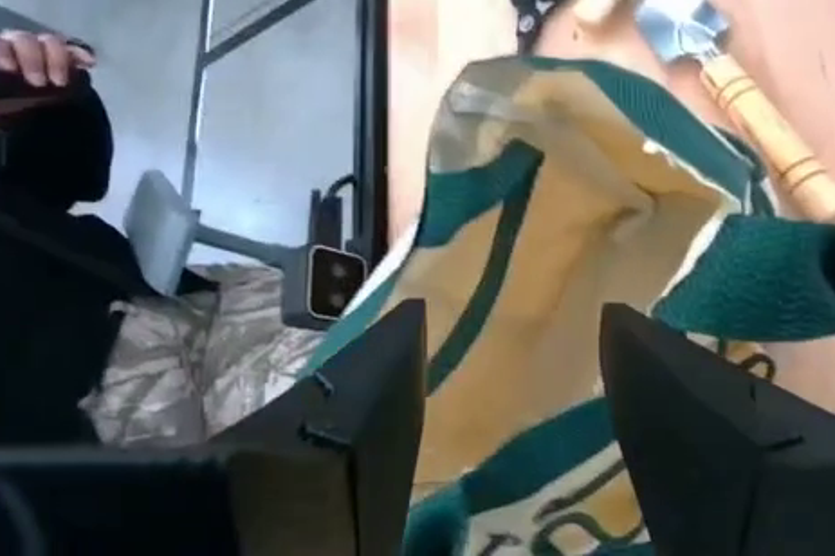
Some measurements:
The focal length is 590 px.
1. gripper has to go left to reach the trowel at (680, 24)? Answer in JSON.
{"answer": false}
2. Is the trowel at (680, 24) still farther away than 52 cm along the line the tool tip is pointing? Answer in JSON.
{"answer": false}
